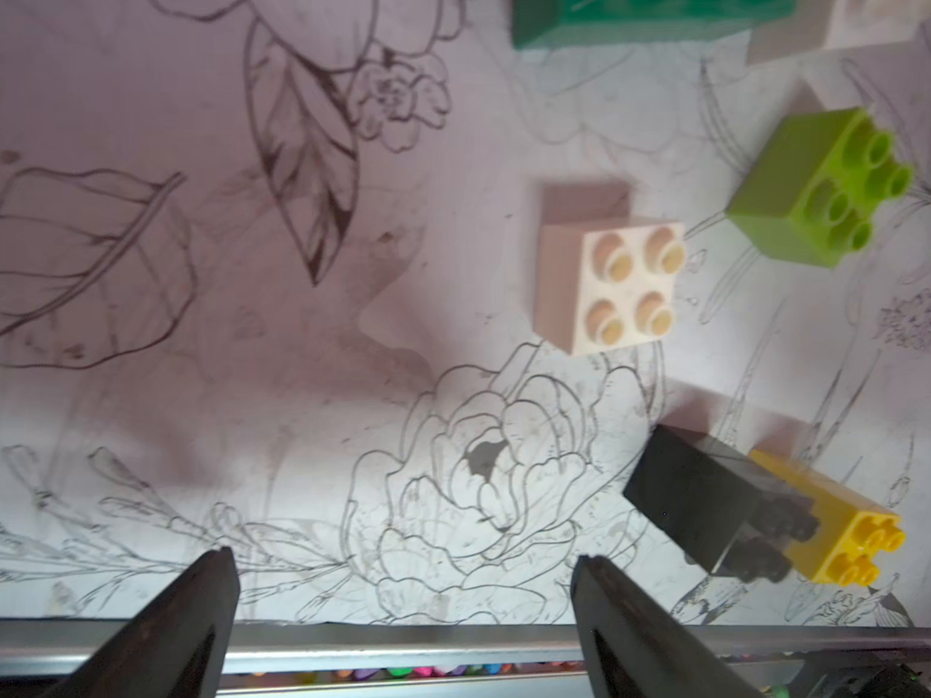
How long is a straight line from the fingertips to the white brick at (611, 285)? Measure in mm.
86mm.
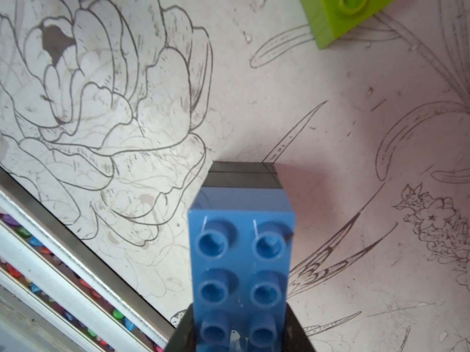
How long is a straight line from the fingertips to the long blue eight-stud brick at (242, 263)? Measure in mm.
43mm.
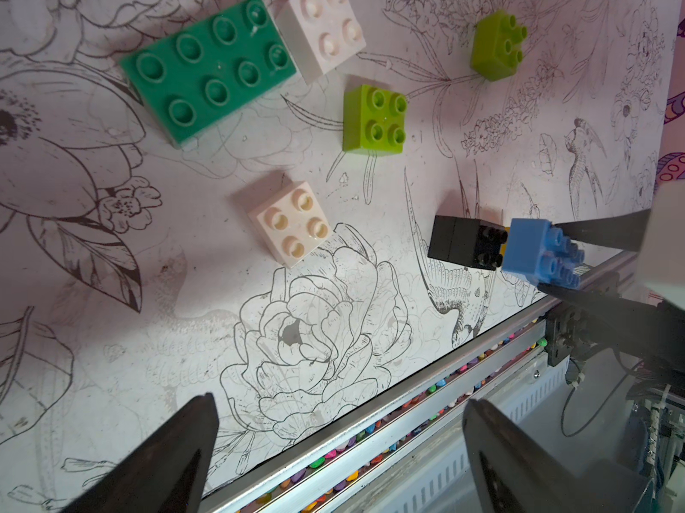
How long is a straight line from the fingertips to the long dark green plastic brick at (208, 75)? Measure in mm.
132mm.
